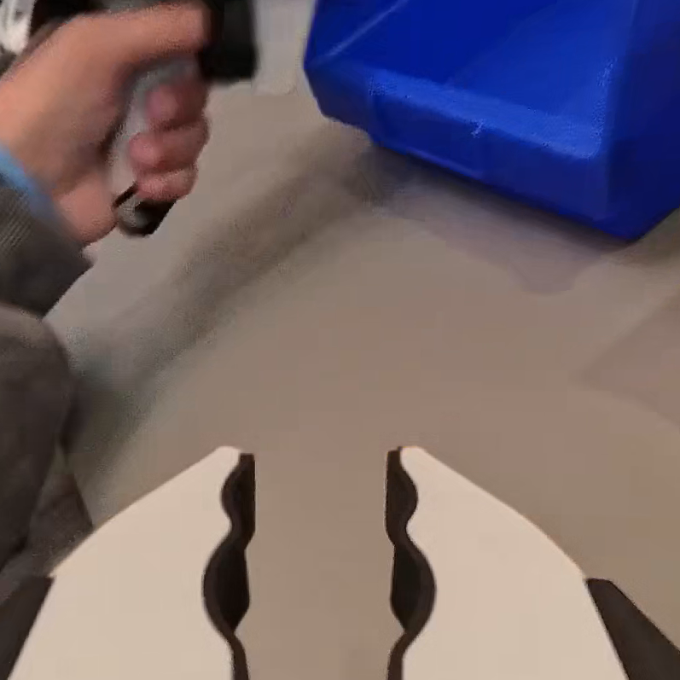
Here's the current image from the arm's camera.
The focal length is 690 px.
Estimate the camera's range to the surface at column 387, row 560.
0.223 m.
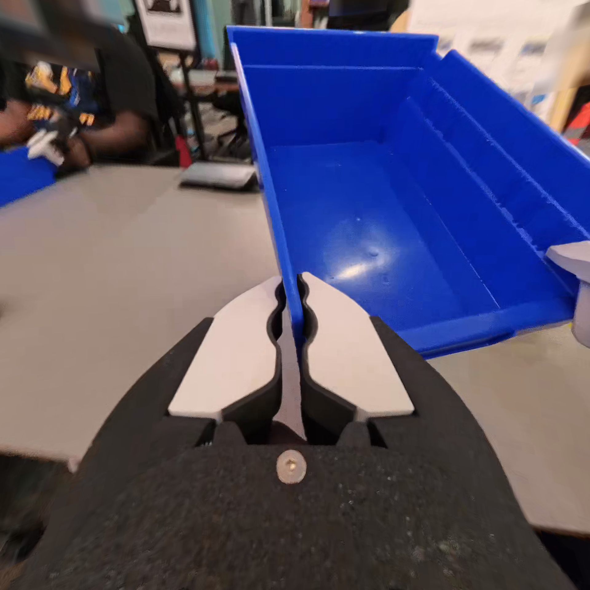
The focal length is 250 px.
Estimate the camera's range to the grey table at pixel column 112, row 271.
0.427 m.
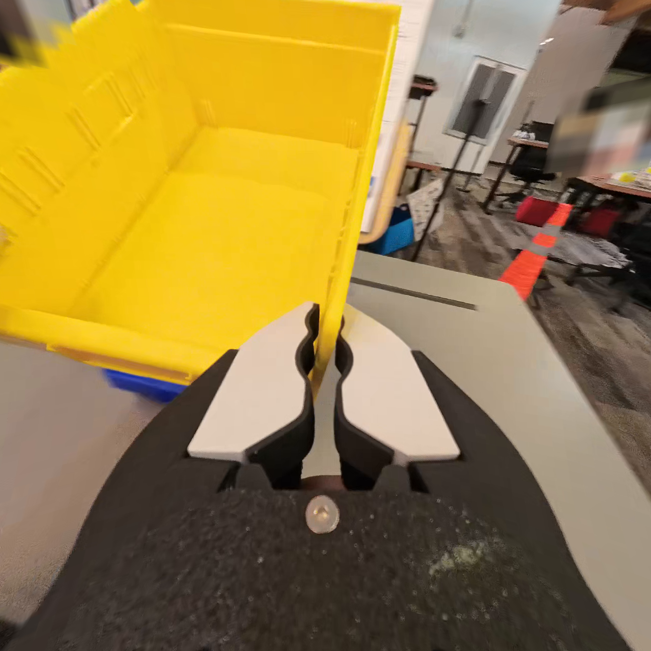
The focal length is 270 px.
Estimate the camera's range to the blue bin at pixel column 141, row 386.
0.307 m.
